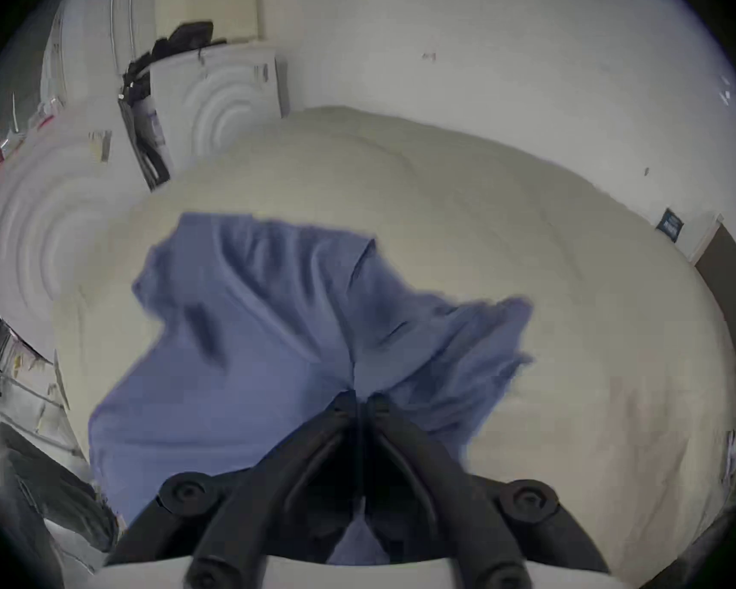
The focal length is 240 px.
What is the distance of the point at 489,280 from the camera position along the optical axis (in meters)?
0.25

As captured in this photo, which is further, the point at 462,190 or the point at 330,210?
the point at 462,190

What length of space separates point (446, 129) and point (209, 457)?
101.0 centimetres

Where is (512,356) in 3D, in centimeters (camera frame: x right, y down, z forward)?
(12.9, 5.5, 18.9)

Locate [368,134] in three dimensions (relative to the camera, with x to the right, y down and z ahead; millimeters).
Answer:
(4, -426, 560)

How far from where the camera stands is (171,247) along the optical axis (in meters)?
0.26

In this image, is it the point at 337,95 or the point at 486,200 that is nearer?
the point at 486,200

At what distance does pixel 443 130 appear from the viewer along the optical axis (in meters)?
0.70

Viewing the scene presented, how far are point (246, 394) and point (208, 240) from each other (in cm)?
20.3

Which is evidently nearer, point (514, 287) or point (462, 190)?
point (514, 287)

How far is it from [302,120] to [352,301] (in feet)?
2.53

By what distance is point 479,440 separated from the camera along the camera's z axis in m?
0.16

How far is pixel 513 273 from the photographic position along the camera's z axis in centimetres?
26.0

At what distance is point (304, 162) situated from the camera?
42.5 centimetres

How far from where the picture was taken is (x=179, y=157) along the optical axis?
1.641ft

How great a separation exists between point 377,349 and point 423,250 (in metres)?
0.14

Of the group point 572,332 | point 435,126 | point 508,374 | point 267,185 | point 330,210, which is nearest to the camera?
point 508,374

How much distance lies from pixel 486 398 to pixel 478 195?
33.5 cm

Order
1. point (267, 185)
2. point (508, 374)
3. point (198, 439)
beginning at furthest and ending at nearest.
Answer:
point (267, 185) > point (508, 374) > point (198, 439)

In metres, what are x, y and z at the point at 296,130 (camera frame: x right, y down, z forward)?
(-0.209, -0.485, 0.594)

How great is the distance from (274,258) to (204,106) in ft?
2.35

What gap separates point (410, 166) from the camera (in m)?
0.42

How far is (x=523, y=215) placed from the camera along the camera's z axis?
1.139 feet
